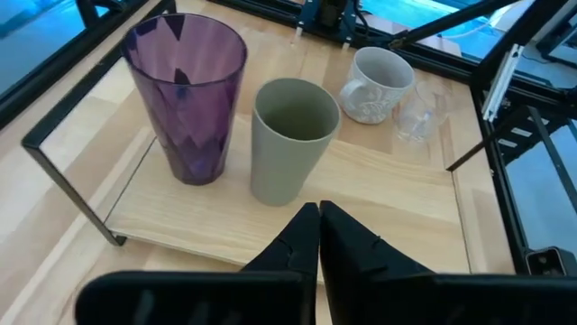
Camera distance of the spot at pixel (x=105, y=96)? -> 16.6 inches.
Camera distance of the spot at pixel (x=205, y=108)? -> 8.6 inches.
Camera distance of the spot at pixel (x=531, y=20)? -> 21.6 inches.
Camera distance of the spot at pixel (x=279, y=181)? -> 11.1 inches.
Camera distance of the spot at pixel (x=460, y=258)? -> 13.7 inches.
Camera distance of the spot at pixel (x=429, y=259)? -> 13.3 inches.
